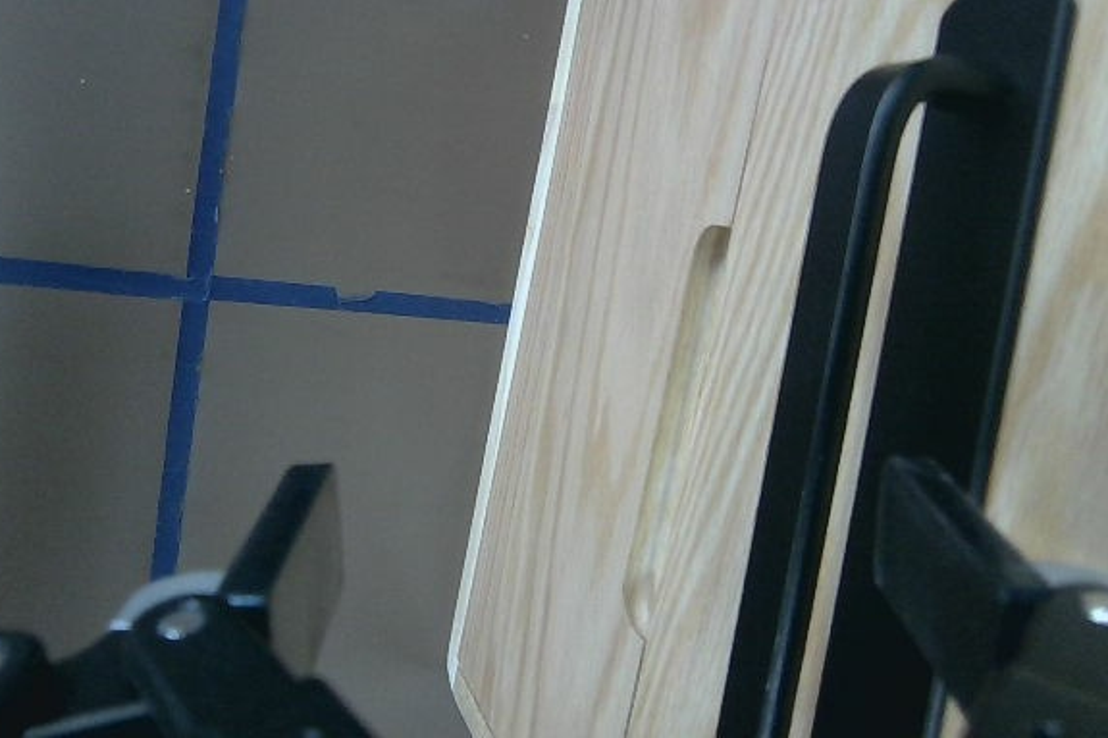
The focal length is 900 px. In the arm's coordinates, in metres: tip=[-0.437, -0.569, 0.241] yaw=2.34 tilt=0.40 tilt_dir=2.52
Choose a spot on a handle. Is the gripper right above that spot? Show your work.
Handle: at (841, 392)
Where the gripper would land: (365, 295)
Error right in the picture ~ 0.039 m
Error up in the picture ~ 0.018 m (measured in the arm's xy plane; from this camera angle, the point appears below the landing spot)
Picture right, in the arm's axes = (cos(yaw), sin(yaw)) = (cos(2.34), sin(2.34)) = (-0.696, 0.718)
Picture up, in the arm's axes = (-sin(yaw), cos(yaw)) = (-0.718, -0.696)
Move = error right * picture right + error up * picture up = 0.039 * (-0.696, 0.718) + 0.018 * (-0.718, -0.696) = (-0.040, 0.015) m
Goal = tip + move = (-0.437, -0.569) + (-0.040, 0.015) = (-0.477, -0.554) m
Length of the move = sqrt((-0.040)**2 + 0.015**2) = 0.043 m
Lined up (within 0.02 m)? 0.043 >= 0.02, so no
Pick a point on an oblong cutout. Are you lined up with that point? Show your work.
Oblong cutout: at (681, 432)
Where the gripper would land: (365, 295)
Error right in the picture ~ 0.060 m
Error up in the picture ~ -0.020 m
Picture right, in the arm's axes = (cos(yaw), sin(yaw)) = (cos(2.34), sin(2.34)) = (-0.696, 0.718)
Picture up, in the arm's axes = (-sin(yaw), cos(yaw)) = (-0.718, -0.696)
Move = error right * picture right + error up * picture up = 0.060 * (-0.696, 0.718) + (-0.020) * (-0.718, -0.696) = (-0.027, 0.057) m
Goal = tip + move = (-0.437, -0.569) + (-0.027, 0.057) = (-0.464, -0.512) m
Length of the move = sqrt((-0.027)**2 + 0.057**2) = 0.063 m
Lined up (within 0.02 m)? 0.063 >= 0.02, so no
